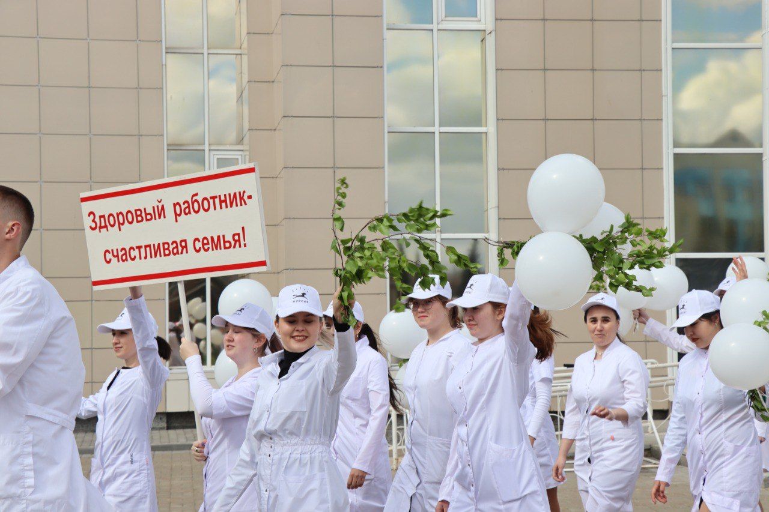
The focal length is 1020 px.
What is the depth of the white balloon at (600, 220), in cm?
516.4
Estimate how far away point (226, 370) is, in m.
7.57
